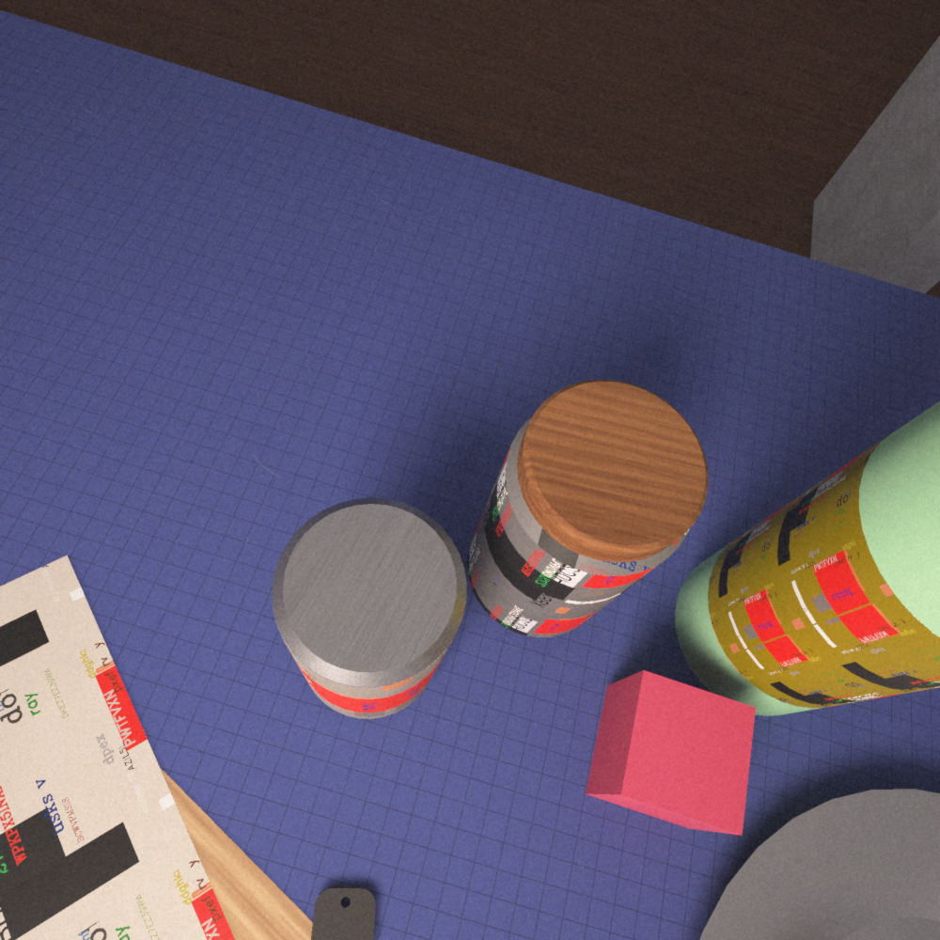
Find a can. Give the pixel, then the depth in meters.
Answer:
(368, 603), 0.230 meters

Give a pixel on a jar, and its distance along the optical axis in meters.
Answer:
(585, 506), 0.237 meters

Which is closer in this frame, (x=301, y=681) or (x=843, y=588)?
(x=843, y=588)

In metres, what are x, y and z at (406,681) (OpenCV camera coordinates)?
(-0.021, 0.071, 0.232)

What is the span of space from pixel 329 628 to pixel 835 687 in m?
0.204

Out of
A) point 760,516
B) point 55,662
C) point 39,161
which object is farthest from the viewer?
point 39,161

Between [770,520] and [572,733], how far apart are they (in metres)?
0.139

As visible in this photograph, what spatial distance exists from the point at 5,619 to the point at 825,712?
1.343 feet

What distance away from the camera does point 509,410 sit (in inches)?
16.17

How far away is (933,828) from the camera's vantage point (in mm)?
328

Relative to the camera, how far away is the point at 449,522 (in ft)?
1.236

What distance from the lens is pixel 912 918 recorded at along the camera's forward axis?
32.1 centimetres

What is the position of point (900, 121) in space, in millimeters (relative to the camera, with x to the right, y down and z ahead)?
(758, -612, 1217)

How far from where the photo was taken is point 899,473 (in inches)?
8.52

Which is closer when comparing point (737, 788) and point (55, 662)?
point (737, 788)

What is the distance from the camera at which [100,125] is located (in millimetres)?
461

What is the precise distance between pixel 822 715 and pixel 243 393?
1.170ft

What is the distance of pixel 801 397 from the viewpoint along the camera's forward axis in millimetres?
444

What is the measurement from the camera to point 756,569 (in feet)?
0.963
